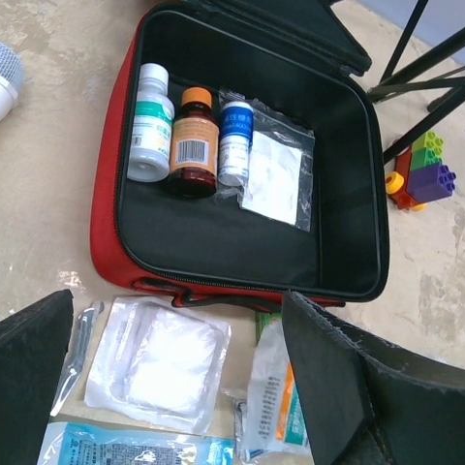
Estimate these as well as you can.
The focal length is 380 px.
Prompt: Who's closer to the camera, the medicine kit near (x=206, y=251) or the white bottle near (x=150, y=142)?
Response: the white bottle

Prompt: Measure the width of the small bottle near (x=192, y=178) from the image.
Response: approximately 0.039 metres

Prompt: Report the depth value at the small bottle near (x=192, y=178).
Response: approximately 0.316 metres

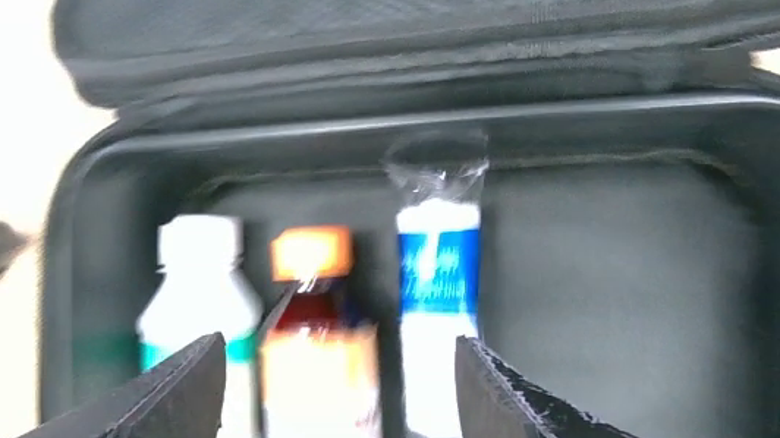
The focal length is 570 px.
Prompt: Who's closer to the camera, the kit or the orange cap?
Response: the kit

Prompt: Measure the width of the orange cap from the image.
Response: approximately 0.019 metres

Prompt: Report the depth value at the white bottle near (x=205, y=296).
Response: approximately 0.225 metres

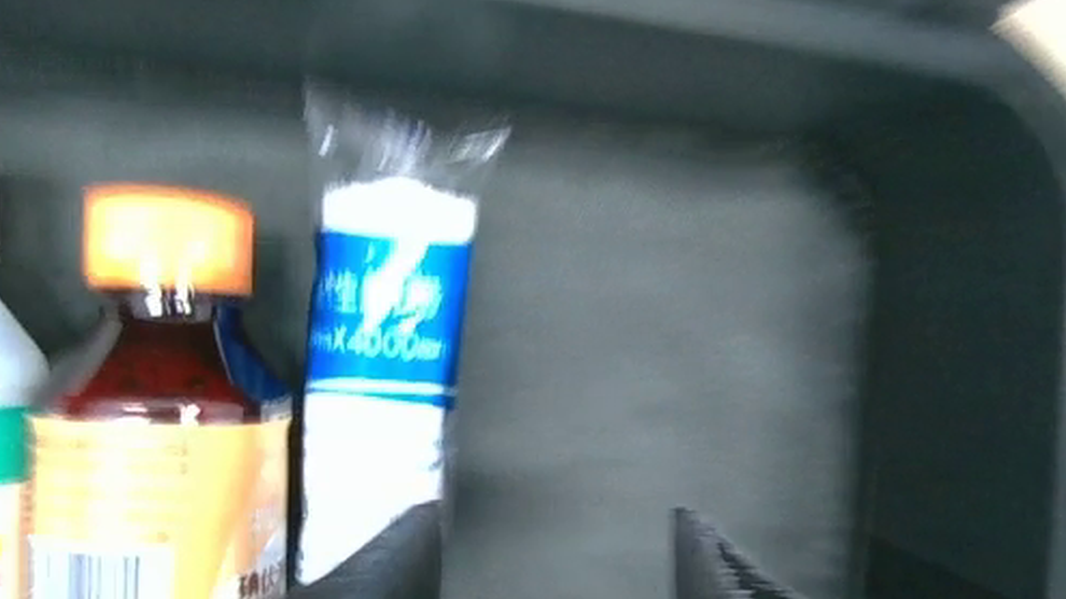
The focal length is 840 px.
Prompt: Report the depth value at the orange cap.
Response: approximately 0.141 metres

